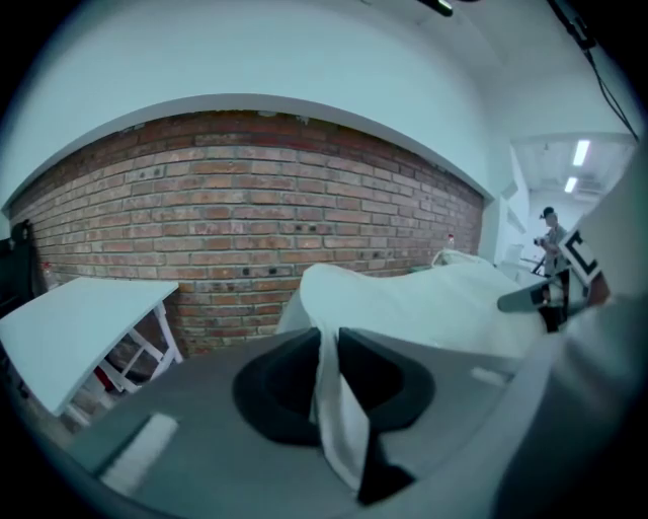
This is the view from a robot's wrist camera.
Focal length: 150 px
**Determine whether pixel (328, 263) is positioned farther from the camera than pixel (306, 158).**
yes

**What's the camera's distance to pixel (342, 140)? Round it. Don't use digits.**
twenty-three inches

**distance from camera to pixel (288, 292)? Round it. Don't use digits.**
twenty-six inches

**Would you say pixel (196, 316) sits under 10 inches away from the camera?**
no

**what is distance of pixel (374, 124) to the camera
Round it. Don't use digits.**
twenty inches

